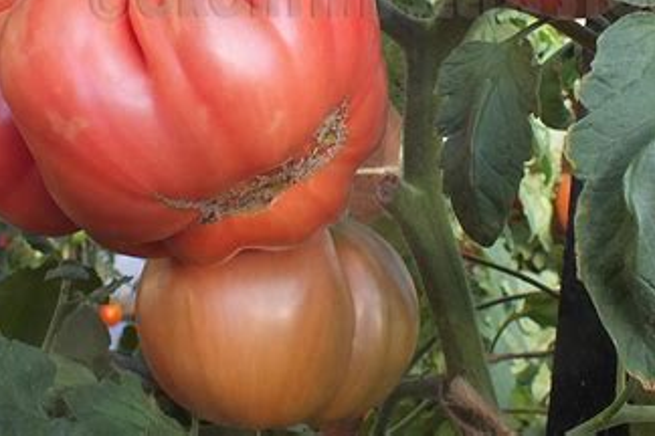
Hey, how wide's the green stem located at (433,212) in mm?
It's about 16 mm across.
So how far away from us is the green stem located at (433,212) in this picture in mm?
610 mm from the camera.
